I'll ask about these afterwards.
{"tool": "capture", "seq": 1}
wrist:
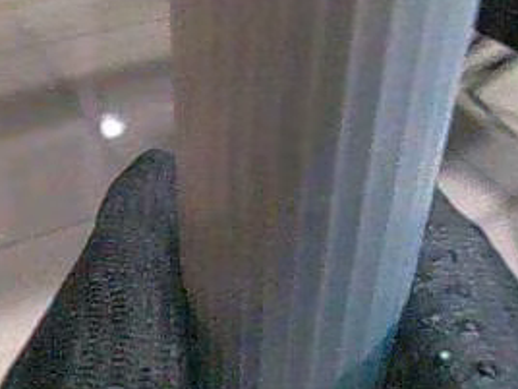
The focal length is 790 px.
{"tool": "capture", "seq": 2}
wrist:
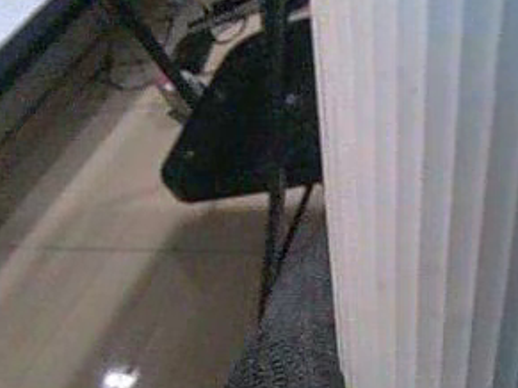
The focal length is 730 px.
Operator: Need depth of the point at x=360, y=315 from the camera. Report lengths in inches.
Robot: 2.4 inches
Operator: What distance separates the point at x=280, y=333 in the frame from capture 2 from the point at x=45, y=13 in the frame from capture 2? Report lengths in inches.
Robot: 23.9 inches
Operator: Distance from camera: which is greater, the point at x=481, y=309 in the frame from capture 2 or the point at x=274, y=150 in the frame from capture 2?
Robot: The point at x=274, y=150 in the frame from capture 2
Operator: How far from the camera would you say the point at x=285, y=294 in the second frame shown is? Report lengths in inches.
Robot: 3.0 inches
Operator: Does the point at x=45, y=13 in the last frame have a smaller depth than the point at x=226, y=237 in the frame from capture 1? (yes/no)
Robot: No
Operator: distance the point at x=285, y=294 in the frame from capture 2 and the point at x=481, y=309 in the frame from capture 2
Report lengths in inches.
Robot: 1.0 inches
